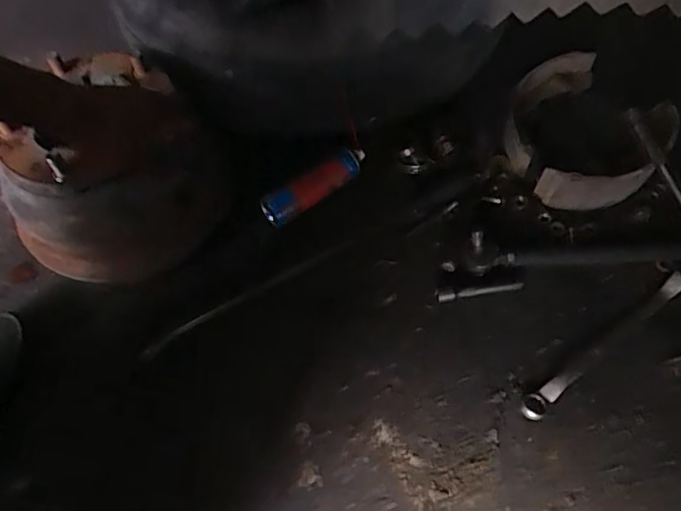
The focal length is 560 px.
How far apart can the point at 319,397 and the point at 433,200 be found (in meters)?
0.34

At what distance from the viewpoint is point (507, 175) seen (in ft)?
2.93

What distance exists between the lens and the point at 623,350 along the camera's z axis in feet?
2.41

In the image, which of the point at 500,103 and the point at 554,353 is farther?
the point at 500,103

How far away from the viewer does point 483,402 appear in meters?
0.71

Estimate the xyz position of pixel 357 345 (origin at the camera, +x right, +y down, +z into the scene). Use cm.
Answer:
(2.3, 12.2, 76.7)

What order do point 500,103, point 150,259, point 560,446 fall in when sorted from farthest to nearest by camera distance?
point 500,103, point 150,259, point 560,446

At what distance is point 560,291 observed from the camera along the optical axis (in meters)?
0.79

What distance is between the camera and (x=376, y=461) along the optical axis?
2.241 ft

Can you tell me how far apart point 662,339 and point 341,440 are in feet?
1.45

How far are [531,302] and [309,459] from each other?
1.207 feet

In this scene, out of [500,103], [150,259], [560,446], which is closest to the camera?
[560,446]

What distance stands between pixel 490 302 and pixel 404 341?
5.34 inches

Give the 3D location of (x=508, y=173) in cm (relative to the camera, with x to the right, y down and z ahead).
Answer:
(26.8, -13.0, 89.6)

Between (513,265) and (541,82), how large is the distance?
1.232 ft

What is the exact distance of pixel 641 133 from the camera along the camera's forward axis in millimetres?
866

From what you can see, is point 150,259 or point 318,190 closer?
point 150,259

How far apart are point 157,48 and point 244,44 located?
0.13 m

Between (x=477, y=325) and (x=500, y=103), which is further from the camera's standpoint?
(x=500, y=103)

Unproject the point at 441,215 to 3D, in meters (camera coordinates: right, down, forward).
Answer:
(0.153, -0.061, 0.857)

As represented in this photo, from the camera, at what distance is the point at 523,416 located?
0.70 m

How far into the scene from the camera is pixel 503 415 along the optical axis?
2.307 ft

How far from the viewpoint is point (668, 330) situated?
0.75m
